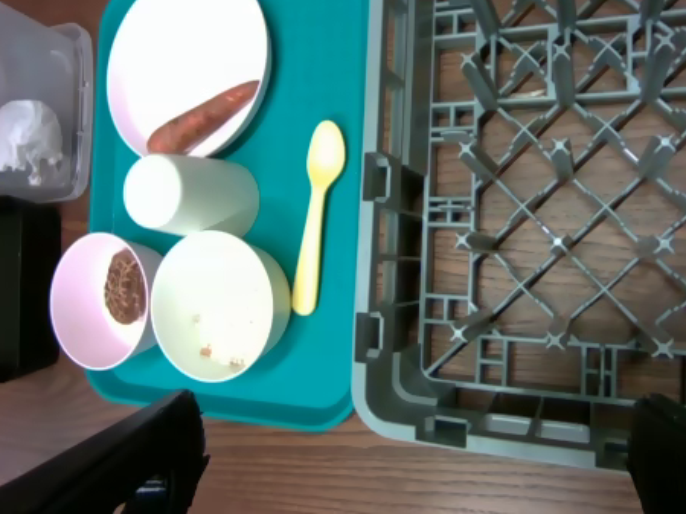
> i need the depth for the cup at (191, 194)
approx. 36.7 centimetres
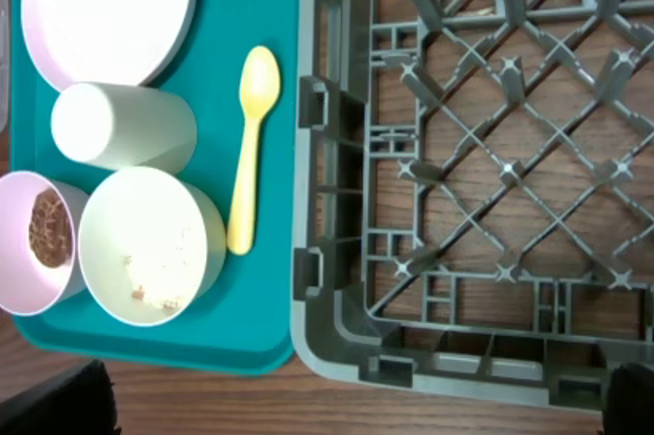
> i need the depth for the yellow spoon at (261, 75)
approx. 39.7 centimetres
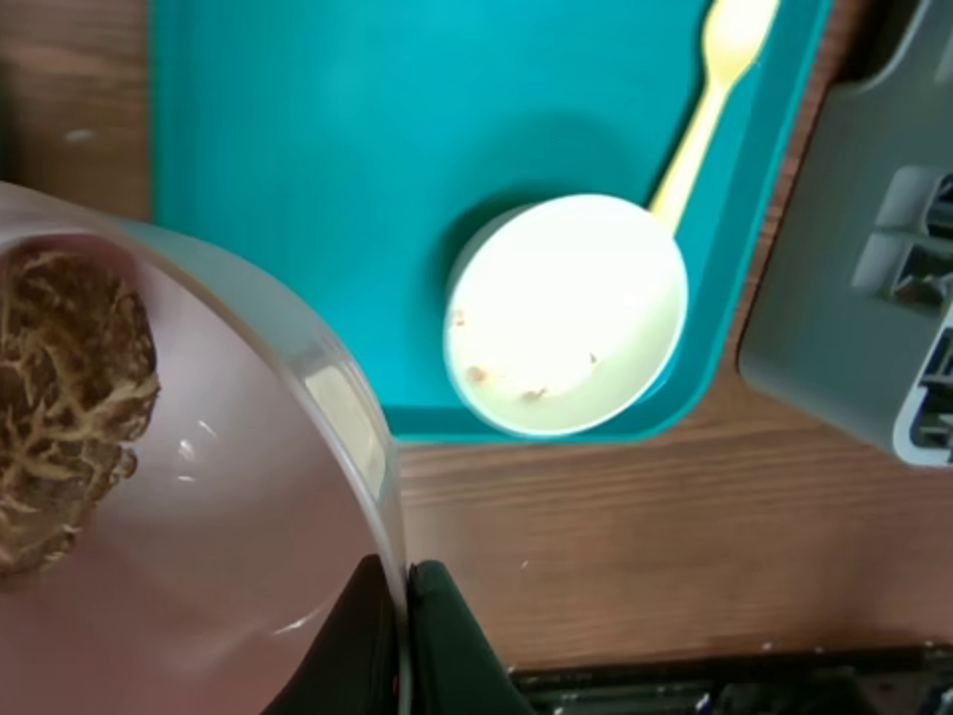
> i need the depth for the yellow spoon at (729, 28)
approx. 30.0 centimetres
